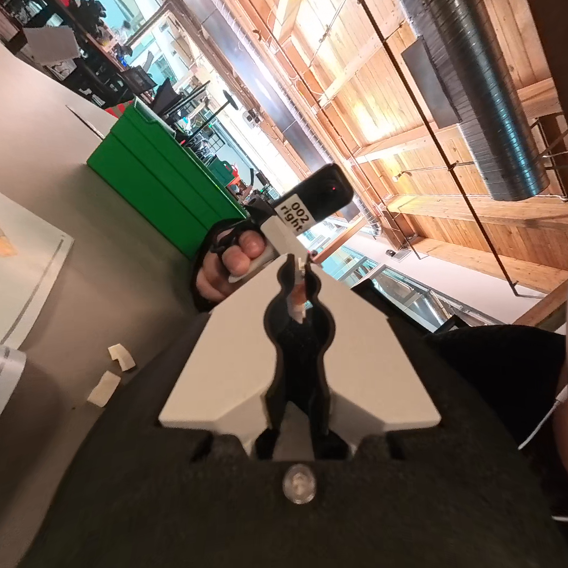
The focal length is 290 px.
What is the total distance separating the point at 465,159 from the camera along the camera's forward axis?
3729 millimetres

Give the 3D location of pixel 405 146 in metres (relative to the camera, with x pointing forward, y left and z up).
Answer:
(3.990, -1.768, 1.942)

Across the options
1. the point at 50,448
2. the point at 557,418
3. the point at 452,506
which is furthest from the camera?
the point at 557,418

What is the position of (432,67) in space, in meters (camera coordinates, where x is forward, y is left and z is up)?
(2.124, -1.146, 1.633)

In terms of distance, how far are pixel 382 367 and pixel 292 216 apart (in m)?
0.254

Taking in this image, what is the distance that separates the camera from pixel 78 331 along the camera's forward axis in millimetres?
170

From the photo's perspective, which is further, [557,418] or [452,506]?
[557,418]

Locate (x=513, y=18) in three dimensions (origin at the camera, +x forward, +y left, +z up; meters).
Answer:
(2.228, -1.879, 2.140)

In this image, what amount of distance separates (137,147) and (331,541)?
431mm

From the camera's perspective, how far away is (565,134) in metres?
2.122

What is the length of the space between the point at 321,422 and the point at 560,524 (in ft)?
0.691

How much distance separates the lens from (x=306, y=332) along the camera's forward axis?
370mm

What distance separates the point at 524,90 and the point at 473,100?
92.2 centimetres

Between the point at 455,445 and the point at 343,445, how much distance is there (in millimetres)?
290

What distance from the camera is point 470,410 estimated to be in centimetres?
6.3

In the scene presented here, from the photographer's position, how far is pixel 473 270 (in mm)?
4720

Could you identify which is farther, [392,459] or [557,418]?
[557,418]

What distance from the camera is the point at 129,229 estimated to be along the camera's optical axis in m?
0.336

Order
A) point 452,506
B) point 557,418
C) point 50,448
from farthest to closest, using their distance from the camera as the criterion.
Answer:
point 557,418 → point 50,448 → point 452,506

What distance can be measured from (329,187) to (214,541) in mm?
288

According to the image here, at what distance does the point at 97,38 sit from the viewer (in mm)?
3471

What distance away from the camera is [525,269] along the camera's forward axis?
3990 millimetres
